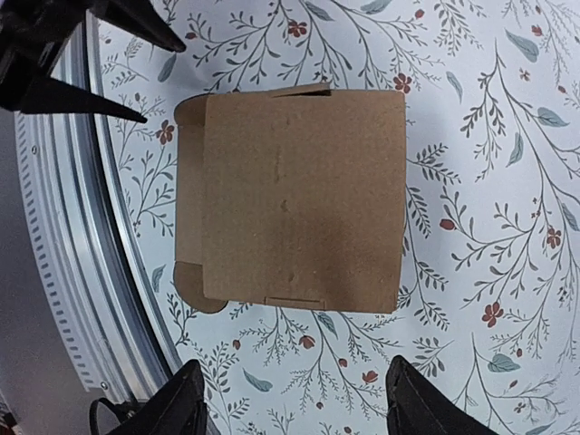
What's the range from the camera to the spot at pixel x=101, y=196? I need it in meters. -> roughly 0.261 m
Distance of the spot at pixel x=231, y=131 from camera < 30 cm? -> yes
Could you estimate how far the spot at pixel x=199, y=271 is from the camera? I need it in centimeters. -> roughly 22.9 cm
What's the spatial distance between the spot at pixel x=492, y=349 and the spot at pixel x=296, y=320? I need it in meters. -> roughly 0.157 m
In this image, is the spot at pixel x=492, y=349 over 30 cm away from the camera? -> no
